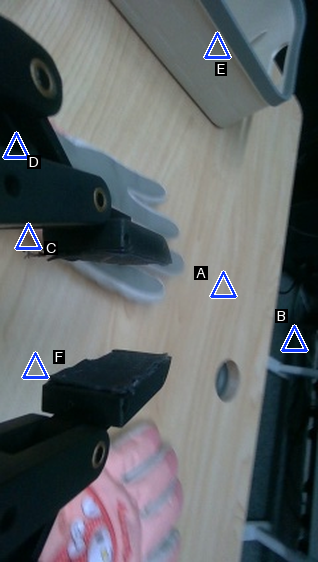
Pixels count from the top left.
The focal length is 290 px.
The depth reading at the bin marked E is 0.282 metres.
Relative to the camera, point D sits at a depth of 0.063 metres.
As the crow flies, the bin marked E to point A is 0.251 metres.
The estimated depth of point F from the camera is 0.210 metres.
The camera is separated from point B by 1.751 metres.
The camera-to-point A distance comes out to 0.363 metres.
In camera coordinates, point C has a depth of 0.213 metres.
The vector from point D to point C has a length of 0.165 metres.
